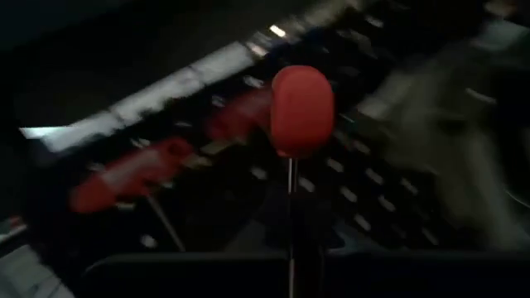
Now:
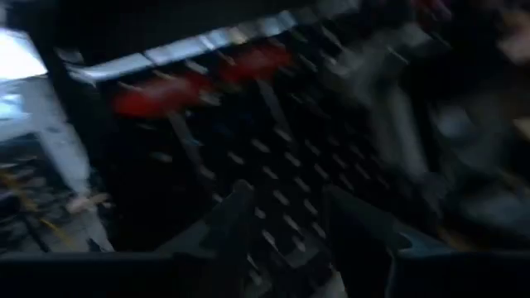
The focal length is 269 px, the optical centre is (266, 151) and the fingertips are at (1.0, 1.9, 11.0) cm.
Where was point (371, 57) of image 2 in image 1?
[424, 91]
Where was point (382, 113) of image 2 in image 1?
[455, 166]
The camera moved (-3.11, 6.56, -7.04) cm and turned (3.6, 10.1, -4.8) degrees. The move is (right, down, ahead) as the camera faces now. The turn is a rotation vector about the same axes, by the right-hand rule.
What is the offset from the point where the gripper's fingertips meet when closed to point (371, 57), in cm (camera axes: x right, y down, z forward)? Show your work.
Same point in image 1: (424, 91)
Lens distortion: small
Corrected for the turn = (424, 91) rotated by (-3.6, -10.1, 4.8) degrees = (368, 123)
Shift in y = 123 - 57 = 66 px
Pixels from centre = 123 - 151 = -28 px
Depth = (focal length · move down - pixels from centre · move ahead) / shift = (269 · 6.56 - (-28) · (-7.04)) / 66 = (1764.64 - 197.12) / 66 = 1567.52 / 66 = 23.8 cm
Right of the camera = (x - centre x) · depth / focal length = (371 - 266) · 23.8 / 269 = 9.3 cm
Down from the camera = (y - centre y) · depth / focal length = (57 - 151) · 23.8 / 269 = -8.3 cm
From the fingertips = (right, down, depth) - fingertips = (9.3, -8.3, 23.8) - (1.0, 1.9, 11.0) = (8.3, -10.2, 12.8) cm
If I closed now, would that point be between the fingertips? no
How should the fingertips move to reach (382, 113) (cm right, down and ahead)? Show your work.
Same point in image 1: (455, 166)
Lens distortion: small
Corrected for the turn = (455, 166) rotated by (-3.6, -10.1, 4.8) degrees = (390, 193)
Shift in y = 193 - 113 = 80 px
Pixels from centre = 193 - 151 = 42 px
Depth = (focal length · move down - pixels from centre · move ahead) / shift = (269 · 6.56 - 42 · (-7.04)) / 80 = (1764.64 - (-295.68)) / 80 = 2060.32 / 80 = 25.8 cm
Right of the camera = (x - centre x) · depth / focal length = (382 - 266) · 25.8 / 269 = 11.1 cm
Down from the camera = (y - centre y) · depth / focal length = (113 - 151) · 25.8 / 269 = -3.6 cm
From the fingertips = (right, down, depth) - fingertips = (11.1, -3.6, 25.8) - (1.0, 1.9, 11.0) = (10.1, -5.5, 14.8) cm
If I closed now, would that point be between the fingertips? no
